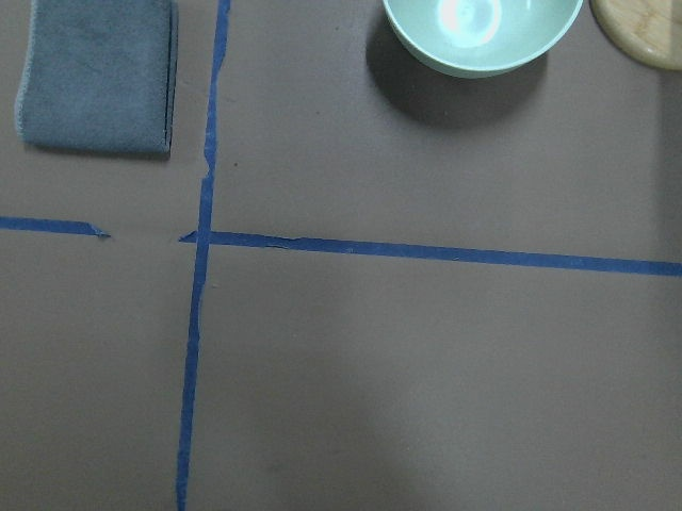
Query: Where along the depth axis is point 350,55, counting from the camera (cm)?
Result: It's about 37.6 centimetres away.
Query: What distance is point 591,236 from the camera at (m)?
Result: Close to 0.366 metres.
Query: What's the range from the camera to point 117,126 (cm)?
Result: Looks like 36.7 centimetres.
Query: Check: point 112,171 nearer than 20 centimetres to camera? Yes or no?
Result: No
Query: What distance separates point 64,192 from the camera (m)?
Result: Estimated at 0.383 metres.
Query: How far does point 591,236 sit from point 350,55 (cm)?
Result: roughly 22.7 centimetres
